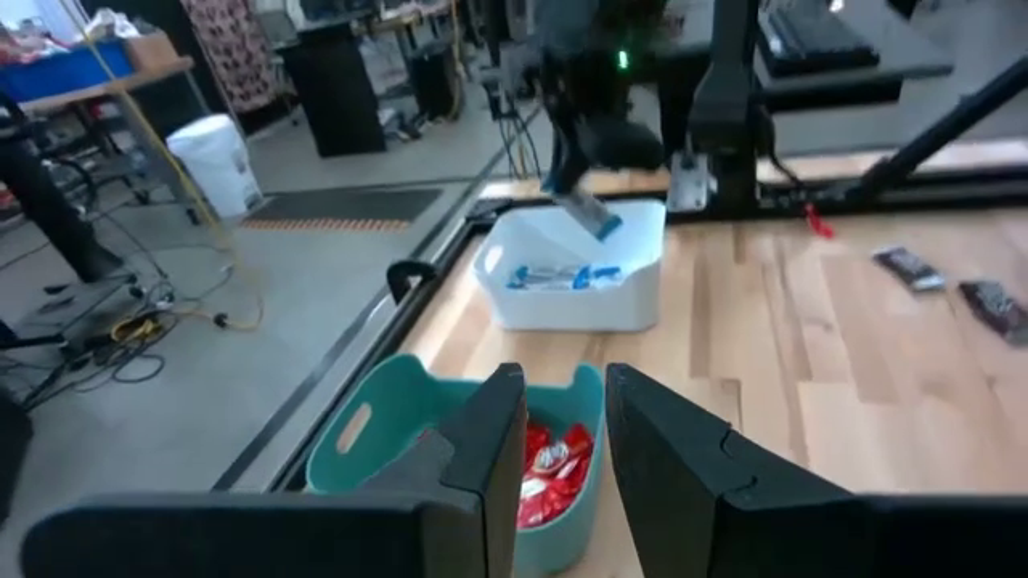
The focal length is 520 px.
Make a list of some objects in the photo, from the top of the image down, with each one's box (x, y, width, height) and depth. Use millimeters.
black keyboard: [758, 3, 121, 74]; 920 mm
cardboard box: [125, 32, 55, 39]; 3524 mm
blue storage bin: [0, 40, 135, 63]; 3187 mm
white trash bucket: [167, 114, 95, 104]; 3499 mm
black floor mat: [243, 189, 199, 42]; 3492 mm
white plastic bin: [474, 201, 191, 131]; 643 mm
dark snack bar: [872, 246, 72, 46]; 500 mm
teal plastic bin: [307, 355, 299, 223]; 457 mm
red candy wrapper: [517, 424, 76, 104]; 379 mm

